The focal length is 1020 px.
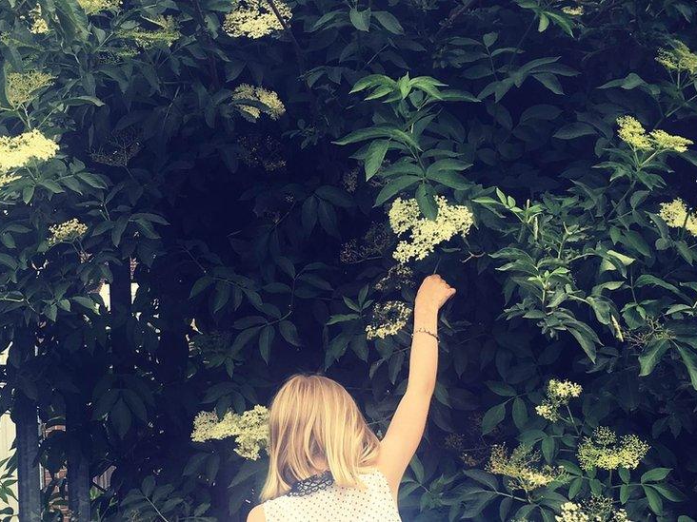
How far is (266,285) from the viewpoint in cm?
310

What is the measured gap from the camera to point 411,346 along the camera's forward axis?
2827 mm

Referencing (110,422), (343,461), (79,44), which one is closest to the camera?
(343,461)

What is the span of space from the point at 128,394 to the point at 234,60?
107 centimetres

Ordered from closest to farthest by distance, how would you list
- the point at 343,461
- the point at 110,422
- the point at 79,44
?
the point at 343,461, the point at 79,44, the point at 110,422

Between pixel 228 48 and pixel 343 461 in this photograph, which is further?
pixel 228 48

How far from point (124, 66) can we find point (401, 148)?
2.74 feet

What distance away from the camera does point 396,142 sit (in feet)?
8.77

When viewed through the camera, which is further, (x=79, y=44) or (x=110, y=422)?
(x=110, y=422)

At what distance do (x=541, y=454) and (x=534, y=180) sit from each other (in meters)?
0.80

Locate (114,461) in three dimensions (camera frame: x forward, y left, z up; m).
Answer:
(3.46, 0.80, -0.69)

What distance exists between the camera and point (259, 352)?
330 centimetres

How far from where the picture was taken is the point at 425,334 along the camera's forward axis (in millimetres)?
2733

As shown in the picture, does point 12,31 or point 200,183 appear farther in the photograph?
point 200,183

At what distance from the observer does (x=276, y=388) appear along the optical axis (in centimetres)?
326

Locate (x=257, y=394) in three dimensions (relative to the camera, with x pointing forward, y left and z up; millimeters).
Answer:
(3252, 291, -426)

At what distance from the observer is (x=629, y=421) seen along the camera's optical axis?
2957 mm

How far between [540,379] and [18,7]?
178 cm

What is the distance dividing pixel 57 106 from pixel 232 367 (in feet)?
3.09

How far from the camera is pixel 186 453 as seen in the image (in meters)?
3.41

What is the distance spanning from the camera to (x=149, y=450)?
11.3 ft

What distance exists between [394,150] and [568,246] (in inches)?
26.1

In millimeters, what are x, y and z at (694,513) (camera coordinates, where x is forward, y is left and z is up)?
(3114, -1039, -761)
